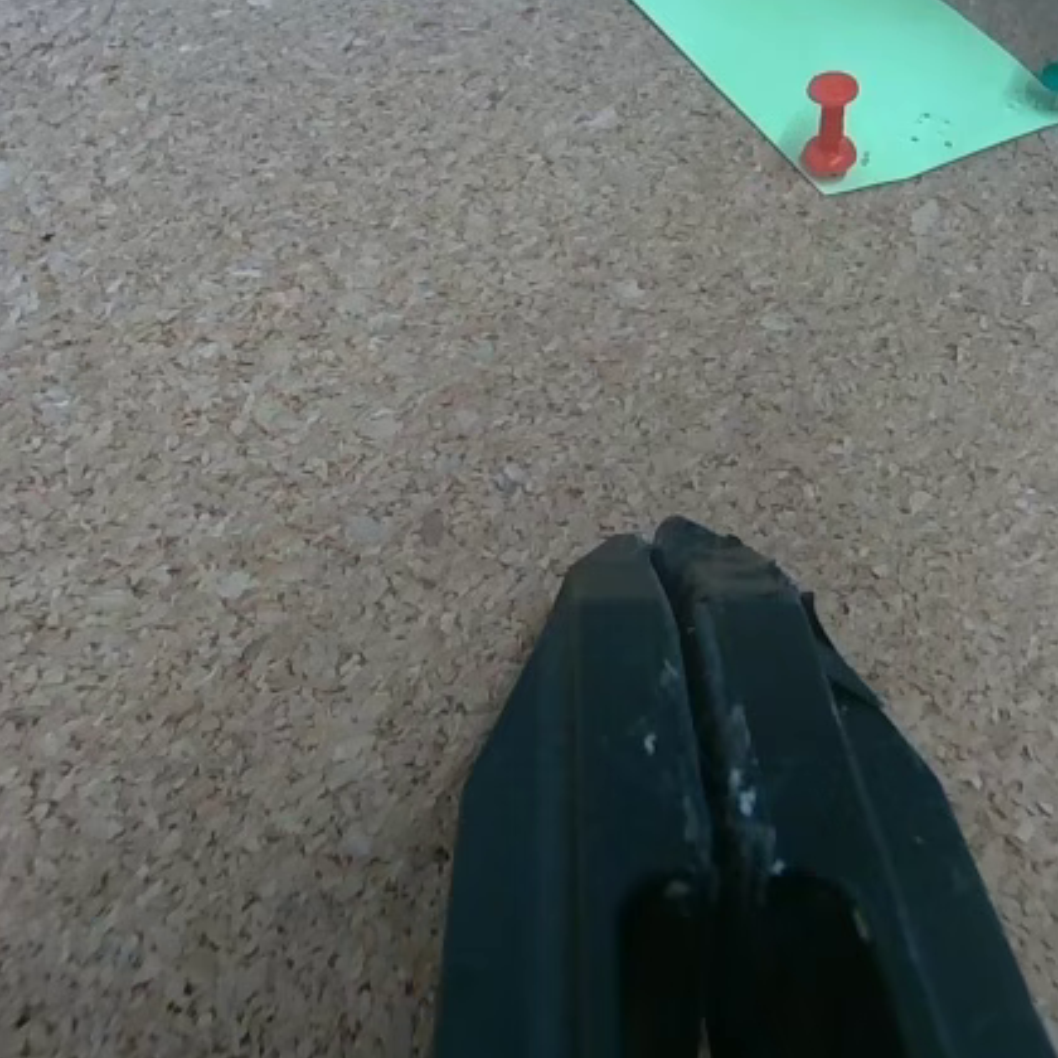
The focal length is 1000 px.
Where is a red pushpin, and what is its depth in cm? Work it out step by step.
Location: (830, 157)
Edge pixels: (827, 177), (831, 74)
Apparent size = sqrt((831 - 827)^2 + (177 - 74)^2) = 103 px
True size ≈ 1.4 cm
Distance = focal length * true size / apparent size = 1000 * 1.4 / 103 = 13.6 cm
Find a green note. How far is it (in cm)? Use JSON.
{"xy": [762, 18], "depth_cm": 16.8}
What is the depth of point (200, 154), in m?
0.138
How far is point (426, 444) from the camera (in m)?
0.113
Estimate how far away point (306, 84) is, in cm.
14.9
